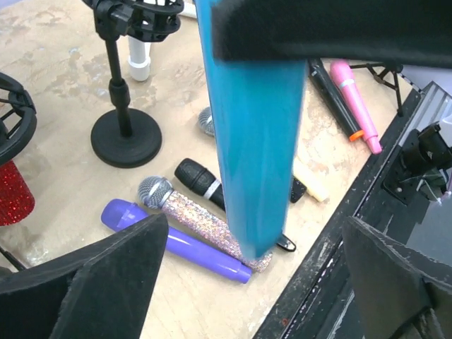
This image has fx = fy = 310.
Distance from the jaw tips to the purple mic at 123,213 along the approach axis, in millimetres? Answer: 158 millimetres
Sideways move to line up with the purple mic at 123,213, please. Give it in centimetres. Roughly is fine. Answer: 20 centimetres to the left
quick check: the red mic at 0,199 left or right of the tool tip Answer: Left
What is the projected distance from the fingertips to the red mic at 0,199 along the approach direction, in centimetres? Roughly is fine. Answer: 6 centimetres
